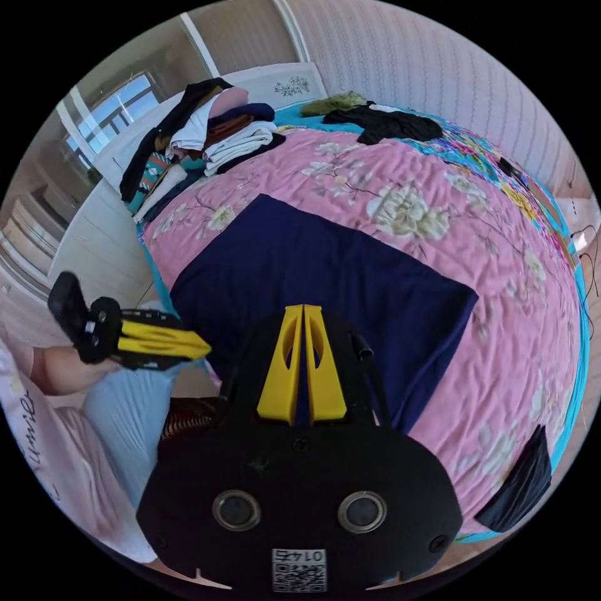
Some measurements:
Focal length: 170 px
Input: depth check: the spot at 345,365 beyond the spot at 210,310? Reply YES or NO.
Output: NO.
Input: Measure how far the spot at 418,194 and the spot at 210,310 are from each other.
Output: 51.4 cm.
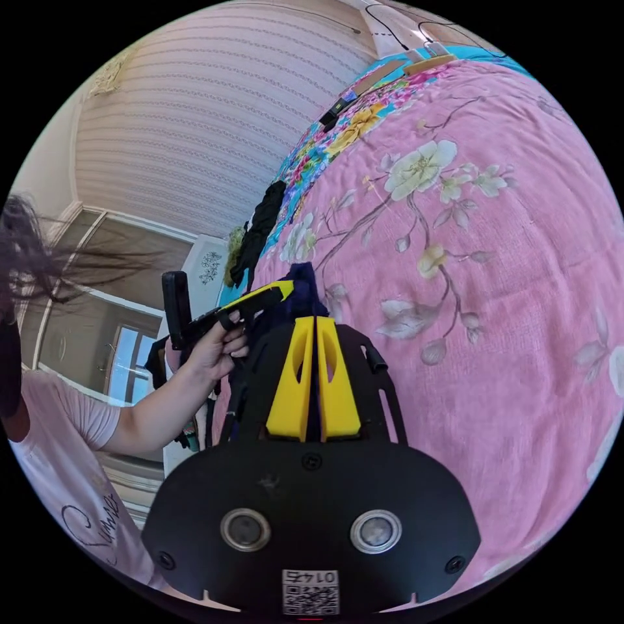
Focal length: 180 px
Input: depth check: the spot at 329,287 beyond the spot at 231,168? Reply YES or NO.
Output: NO.
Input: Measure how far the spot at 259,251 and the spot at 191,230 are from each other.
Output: 171.6 cm.
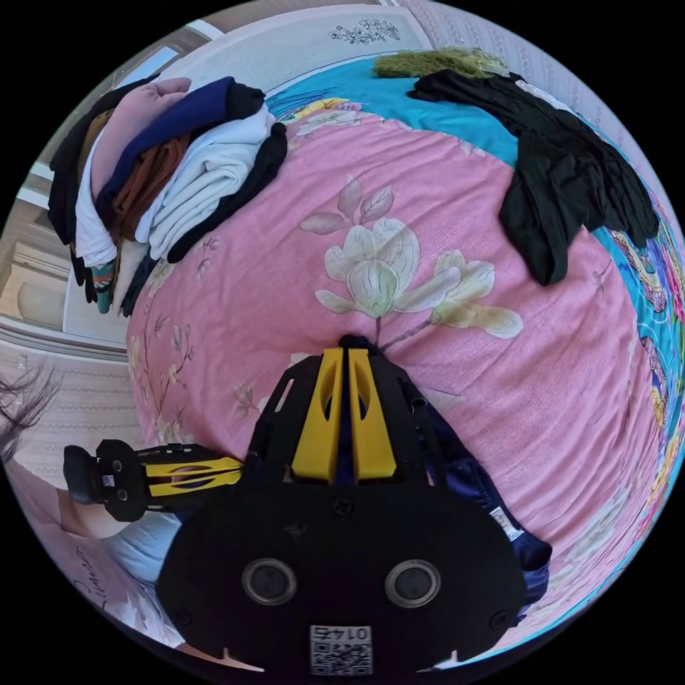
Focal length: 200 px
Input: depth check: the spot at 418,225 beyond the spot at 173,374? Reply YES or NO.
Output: NO.
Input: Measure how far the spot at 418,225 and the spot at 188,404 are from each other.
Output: 35.2 cm.
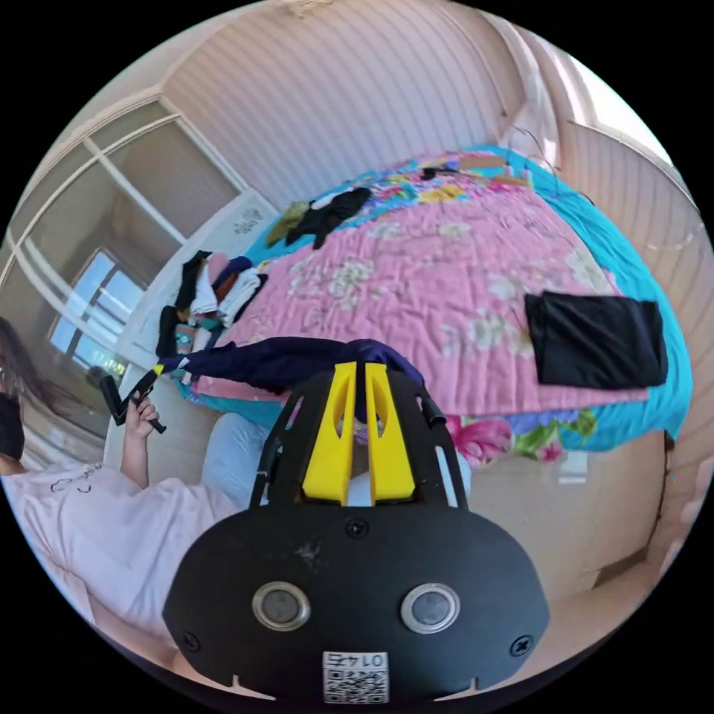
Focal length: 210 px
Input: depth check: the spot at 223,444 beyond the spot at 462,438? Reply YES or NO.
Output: YES.
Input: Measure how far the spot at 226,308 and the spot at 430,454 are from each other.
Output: 117.8 cm.
